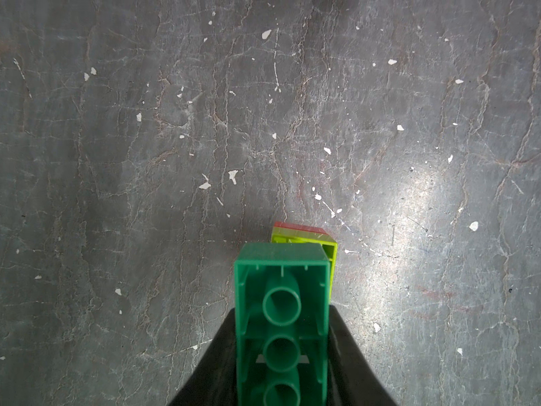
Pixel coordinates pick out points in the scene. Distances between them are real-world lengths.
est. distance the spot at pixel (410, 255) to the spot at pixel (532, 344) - 121 millimetres
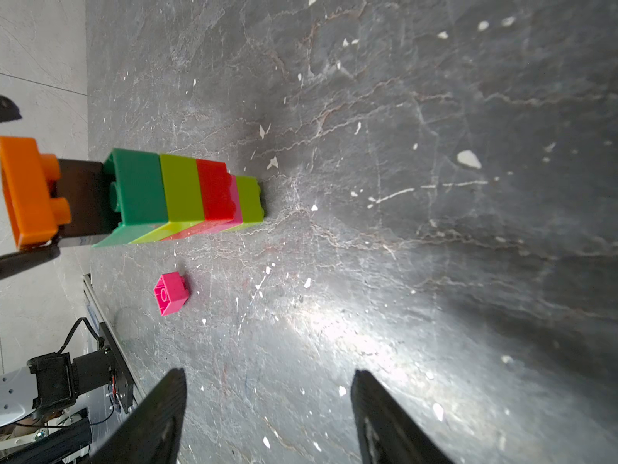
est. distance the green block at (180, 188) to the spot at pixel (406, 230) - 112 millimetres
